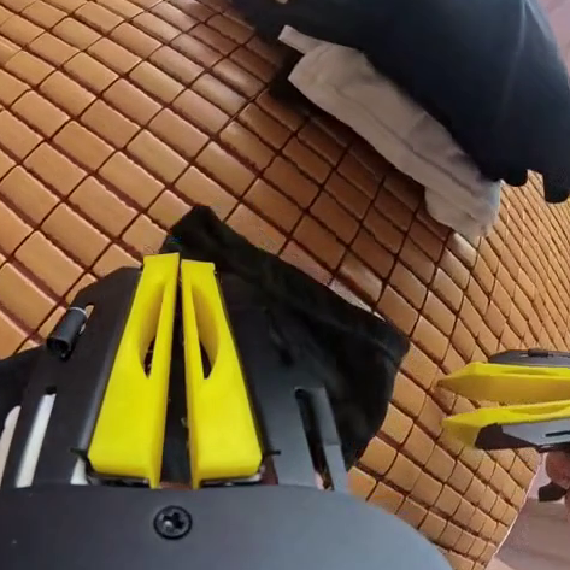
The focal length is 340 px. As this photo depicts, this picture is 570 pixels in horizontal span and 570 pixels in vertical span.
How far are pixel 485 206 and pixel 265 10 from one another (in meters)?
0.232

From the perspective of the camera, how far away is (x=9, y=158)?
146mm

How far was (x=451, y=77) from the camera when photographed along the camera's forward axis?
183mm

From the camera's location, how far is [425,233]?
0.282 metres

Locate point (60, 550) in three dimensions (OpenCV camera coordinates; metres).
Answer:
(-0.031, 0.044, 0.036)

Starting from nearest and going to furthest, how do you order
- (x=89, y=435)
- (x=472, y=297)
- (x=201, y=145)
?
(x=89, y=435), (x=201, y=145), (x=472, y=297)

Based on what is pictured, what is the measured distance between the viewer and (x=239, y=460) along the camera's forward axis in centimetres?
6.4

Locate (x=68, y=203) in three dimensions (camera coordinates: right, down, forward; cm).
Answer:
(-12.2, -4.7, 16.2)

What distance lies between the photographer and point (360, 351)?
0.750ft

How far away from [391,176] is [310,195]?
0.286ft

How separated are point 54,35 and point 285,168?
203 millimetres

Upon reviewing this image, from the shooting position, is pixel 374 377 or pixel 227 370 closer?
pixel 227 370

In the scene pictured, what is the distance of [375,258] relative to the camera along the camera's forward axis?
0.826 feet

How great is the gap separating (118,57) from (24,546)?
0.878ft

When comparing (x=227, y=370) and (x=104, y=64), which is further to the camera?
(x=104, y=64)

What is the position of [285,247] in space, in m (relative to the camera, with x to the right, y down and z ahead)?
(0.000, -0.024, 0.219)

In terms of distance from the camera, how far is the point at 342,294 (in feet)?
0.763

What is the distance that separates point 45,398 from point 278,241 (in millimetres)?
173

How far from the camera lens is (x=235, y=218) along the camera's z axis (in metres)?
0.207

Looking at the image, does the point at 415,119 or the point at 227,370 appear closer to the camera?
the point at 227,370

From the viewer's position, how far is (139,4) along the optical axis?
20.0 centimetres

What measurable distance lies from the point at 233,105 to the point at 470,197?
0.200 metres

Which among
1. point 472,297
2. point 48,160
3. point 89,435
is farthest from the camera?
point 472,297
